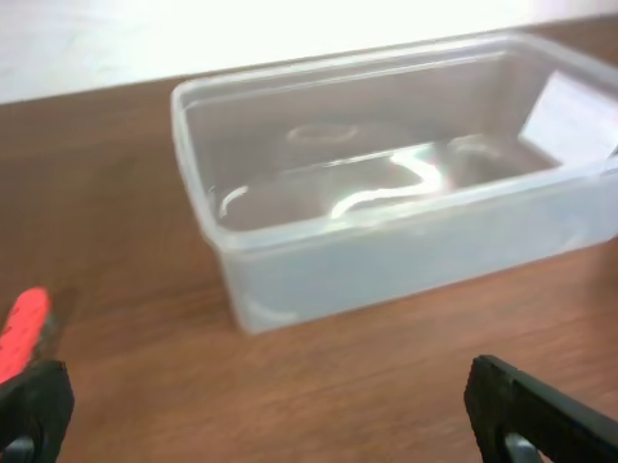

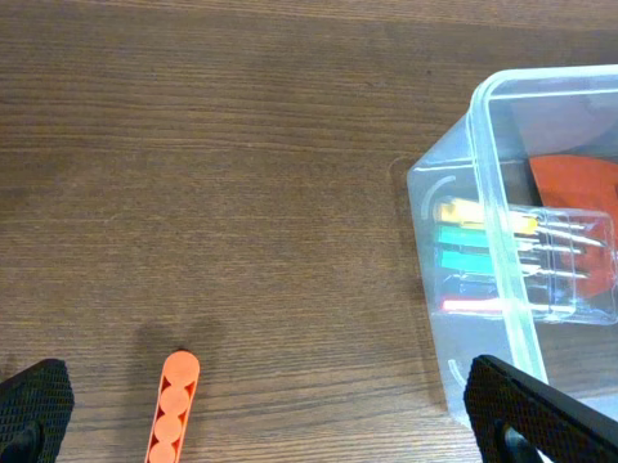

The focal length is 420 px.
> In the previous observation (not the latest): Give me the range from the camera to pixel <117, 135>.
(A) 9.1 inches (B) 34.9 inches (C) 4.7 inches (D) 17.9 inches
D
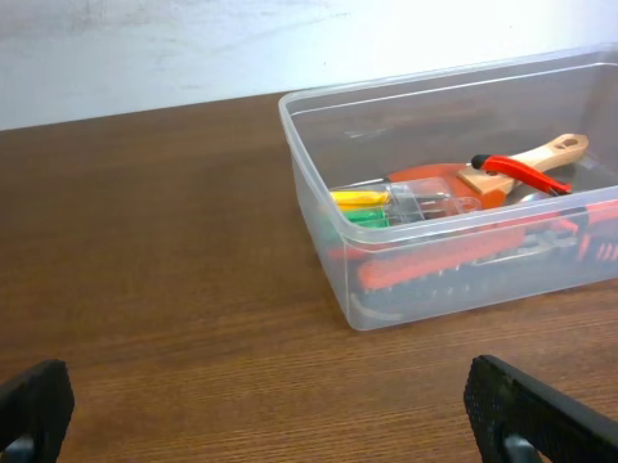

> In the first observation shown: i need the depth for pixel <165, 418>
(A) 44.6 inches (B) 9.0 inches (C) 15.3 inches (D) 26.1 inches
B
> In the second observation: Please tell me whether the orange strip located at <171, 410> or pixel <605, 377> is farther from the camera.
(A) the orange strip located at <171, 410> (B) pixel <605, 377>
B
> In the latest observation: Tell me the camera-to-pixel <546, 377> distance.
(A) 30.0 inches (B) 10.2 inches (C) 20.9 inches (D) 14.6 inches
B
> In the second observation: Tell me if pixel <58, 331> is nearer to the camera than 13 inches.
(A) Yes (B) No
A
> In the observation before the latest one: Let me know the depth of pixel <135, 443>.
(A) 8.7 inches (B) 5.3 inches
A
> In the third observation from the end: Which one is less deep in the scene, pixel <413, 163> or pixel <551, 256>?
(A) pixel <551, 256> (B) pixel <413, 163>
A
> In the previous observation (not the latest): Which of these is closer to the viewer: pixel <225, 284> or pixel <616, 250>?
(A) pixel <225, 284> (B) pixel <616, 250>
A
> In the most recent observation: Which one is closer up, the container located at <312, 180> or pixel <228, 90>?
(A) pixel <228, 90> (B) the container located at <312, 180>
B
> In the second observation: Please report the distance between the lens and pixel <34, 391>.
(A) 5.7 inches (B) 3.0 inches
B
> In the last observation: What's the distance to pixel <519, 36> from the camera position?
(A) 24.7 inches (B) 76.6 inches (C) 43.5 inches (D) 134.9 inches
A
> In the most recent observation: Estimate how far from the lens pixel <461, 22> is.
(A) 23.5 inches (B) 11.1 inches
A
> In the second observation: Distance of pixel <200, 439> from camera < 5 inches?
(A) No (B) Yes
A
